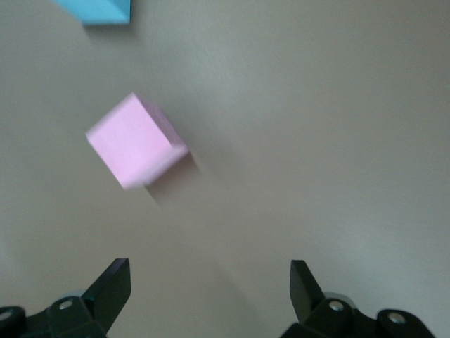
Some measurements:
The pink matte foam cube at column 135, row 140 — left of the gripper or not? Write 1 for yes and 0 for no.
1
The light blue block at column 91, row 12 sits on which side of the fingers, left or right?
left
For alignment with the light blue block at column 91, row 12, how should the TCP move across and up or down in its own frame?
left by 135 millimeters and up by 221 millimeters
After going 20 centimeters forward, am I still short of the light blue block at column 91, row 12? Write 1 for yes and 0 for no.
0
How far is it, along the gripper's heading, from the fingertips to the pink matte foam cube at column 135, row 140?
93 millimeters
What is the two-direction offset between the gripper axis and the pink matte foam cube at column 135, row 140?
left by 74 millimeters and up by 83 millimeters
